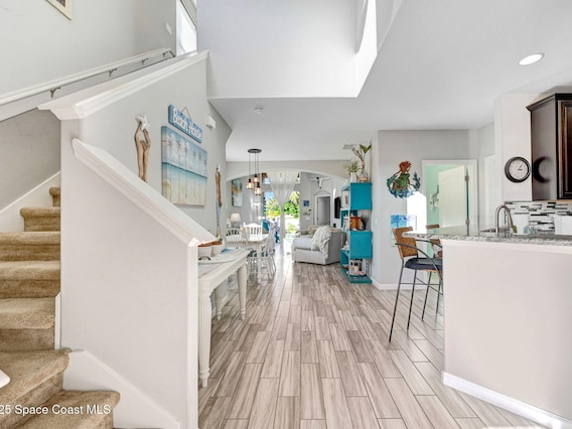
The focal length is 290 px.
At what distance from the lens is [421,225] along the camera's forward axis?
190 inches

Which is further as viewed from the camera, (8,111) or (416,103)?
(416,103)

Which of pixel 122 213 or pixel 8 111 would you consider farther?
pixel 8 111

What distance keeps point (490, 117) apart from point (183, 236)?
15.1 ft

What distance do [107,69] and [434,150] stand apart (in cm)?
460

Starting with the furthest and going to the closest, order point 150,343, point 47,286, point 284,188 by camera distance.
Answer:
point 284,188
point 47,286
point 150,343

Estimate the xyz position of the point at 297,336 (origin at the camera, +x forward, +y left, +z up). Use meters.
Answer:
(2.86, -0.12, -1.19)

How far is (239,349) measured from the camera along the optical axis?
2.61 m

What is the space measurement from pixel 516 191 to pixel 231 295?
3.94 meters

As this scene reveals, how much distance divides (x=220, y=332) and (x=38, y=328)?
174 centimetres

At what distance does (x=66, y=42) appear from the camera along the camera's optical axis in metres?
2.80

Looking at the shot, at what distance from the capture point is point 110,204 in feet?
4.88

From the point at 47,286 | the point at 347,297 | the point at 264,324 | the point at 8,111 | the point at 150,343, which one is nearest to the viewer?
the point at 150,343

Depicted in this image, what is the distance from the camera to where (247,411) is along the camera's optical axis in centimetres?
179

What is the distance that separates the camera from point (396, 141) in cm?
479

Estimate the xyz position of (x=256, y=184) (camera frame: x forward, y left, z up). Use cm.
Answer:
(801, 79, 80)

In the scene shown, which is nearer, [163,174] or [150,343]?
[150,343]

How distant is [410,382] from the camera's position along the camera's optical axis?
205 cm

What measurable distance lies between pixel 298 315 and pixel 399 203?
8.33 ft

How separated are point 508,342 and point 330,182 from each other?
10.7m

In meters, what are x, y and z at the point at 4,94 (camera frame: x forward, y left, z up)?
(2.10, 1.94, 0.83)

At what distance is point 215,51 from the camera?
11.8ft

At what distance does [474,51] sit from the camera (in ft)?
8.00
